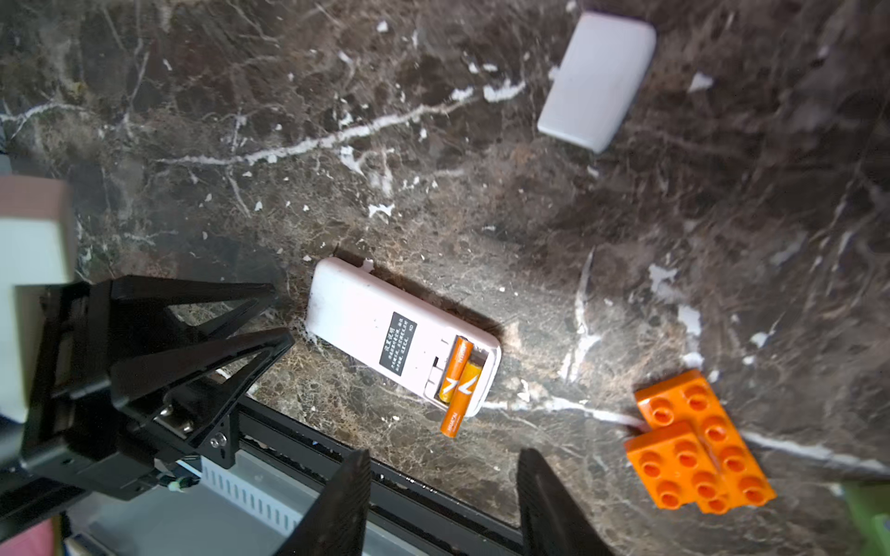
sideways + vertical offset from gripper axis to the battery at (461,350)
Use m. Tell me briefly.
Move the gripper 0.014 m right and 0.024 m down.
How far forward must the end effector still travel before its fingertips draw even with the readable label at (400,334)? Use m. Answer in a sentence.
The along-axis distance from the fingertips to the readable label at (400,334) works out to 0.099 m.
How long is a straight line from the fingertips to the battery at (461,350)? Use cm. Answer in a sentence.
Measured at the fingertips, my distance to the battery at (461,350) is 8.9 cm.
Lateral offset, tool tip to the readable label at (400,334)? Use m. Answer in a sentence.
Lining my fingers up with the readable label at (400,334) takes a sideways move of 0.023 m left.
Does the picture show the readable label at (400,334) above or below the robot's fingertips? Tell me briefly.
The readable label at (400,334) appears above the robot's fingertips in the picture.
